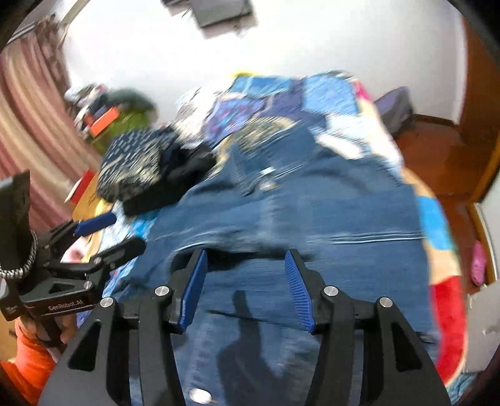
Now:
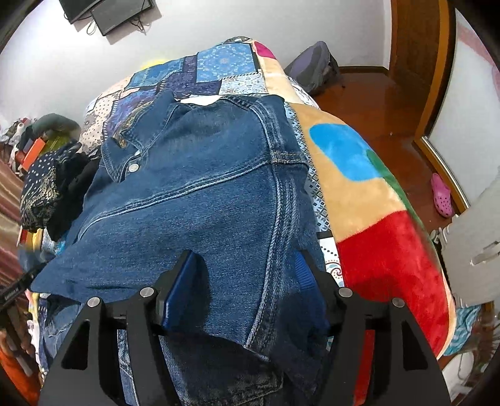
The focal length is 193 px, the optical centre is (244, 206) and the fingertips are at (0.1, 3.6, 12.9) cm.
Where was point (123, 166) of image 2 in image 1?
[257, 179]
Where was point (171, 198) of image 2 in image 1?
[343, 242]
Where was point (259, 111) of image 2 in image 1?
[409, 189]
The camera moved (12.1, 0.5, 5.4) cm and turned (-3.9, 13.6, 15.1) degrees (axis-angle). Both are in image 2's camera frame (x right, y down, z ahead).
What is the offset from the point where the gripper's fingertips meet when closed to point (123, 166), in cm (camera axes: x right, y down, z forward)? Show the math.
In image 1: (257, 179)
Lens distortion: too large to triangulate
Depth by eye ≈ 25.7 cm
Right of the camera ≈ -19.0 cm
Down from the camera ≈ -6.4 cm
Offset = (right, down, depth) - fingertips = (-19.0, -6.4, 25.7) - (0.1, 3.6, 12.9) = (-19.1, -10.0, 12.8) cm
Would closing now pinch that exact spot? no
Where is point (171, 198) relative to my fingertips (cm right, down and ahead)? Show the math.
In image 1: (343, 242)
Lens distortion: too large to triangulate
Depth by eye ≈ 14.4 cm
Right of the camera ≈ -5.7 cm
Down from the camera ≈ -0.6 cm
Offset = (right, down, depth) - fingertips = (-5.7, -0.6, 14.4) - (0.1, 3.6, 12.9) = (-5.8, -4.2, 1.5) cm
Would closing now pinch that exact spot? no
